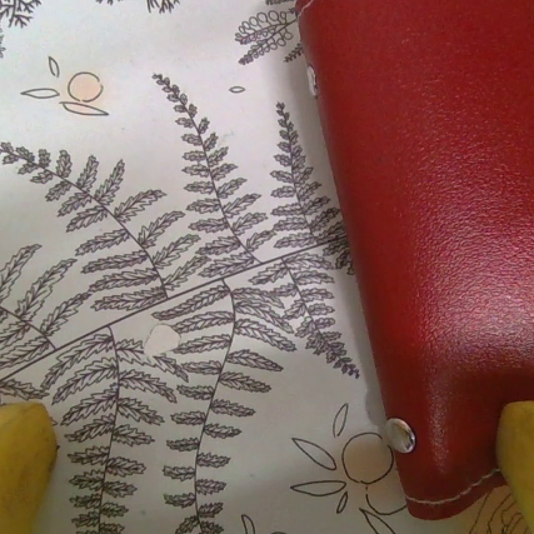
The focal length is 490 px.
Input: What's the distance between the gripper's fingertips and the leaf at (312, 449), in inches? Answer in a sentence.
Output: Distance is 0.4 in.
Input: What's the distance between the gripper's fingertips and the red wallet, in inches? Answer in a sentence.
Output: Distance is 3.0 in.
